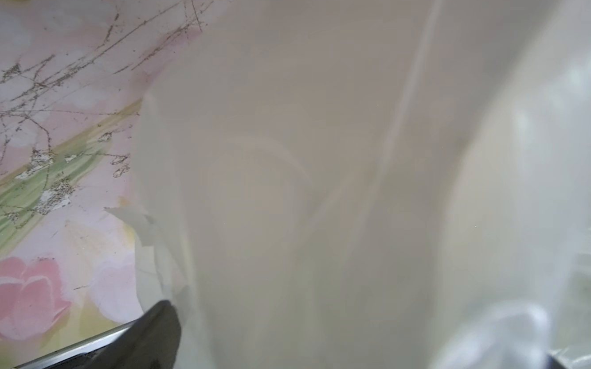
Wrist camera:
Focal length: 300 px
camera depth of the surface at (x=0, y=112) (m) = 0.23
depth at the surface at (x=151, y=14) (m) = 0.26
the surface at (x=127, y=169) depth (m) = 0.28
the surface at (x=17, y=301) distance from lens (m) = 0.27
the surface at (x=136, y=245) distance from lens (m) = 0.29
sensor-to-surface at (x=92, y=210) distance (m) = 0.27
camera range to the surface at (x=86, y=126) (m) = 0.26
